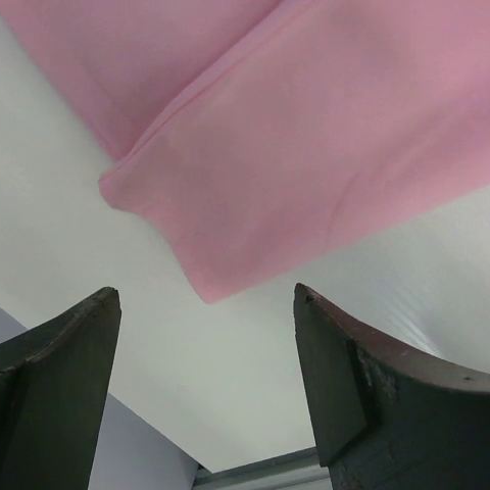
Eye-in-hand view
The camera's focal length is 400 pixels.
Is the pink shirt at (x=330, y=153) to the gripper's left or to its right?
Easy: right.
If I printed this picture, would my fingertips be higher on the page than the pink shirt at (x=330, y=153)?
No.
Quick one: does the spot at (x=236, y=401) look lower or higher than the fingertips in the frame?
The spot at (x=236, y=401) is lower in the frame.
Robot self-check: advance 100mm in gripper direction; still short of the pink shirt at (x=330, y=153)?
no
